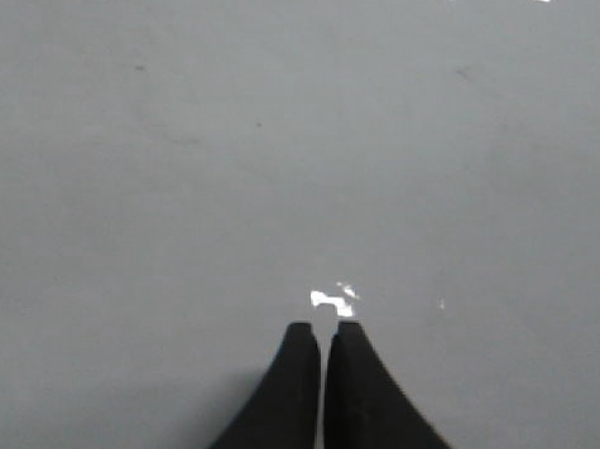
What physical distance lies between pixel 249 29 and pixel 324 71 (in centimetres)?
2.0

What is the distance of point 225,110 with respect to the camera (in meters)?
0.146

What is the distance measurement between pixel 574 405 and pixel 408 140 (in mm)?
74

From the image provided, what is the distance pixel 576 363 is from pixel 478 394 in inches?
0.98

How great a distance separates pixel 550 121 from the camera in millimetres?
150

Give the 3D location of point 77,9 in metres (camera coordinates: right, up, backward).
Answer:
(-0.052, 0.050, -0.145)

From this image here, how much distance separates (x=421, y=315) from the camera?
5.81 inches

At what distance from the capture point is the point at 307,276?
0.481ft

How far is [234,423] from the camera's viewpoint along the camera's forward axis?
0.267ft

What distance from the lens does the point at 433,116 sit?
0.149 m

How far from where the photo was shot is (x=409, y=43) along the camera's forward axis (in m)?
0.149

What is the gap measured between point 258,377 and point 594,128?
101 mm

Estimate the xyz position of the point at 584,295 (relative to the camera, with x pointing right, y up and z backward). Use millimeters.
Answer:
(68, -17, -149)

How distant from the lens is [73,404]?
0.472ft

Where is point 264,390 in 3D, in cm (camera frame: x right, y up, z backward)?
(-0.5, -2.3, -8.9)

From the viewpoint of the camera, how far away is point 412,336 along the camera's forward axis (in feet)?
0.484

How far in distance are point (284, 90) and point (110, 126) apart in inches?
1.62

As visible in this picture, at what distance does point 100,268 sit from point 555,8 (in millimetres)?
126
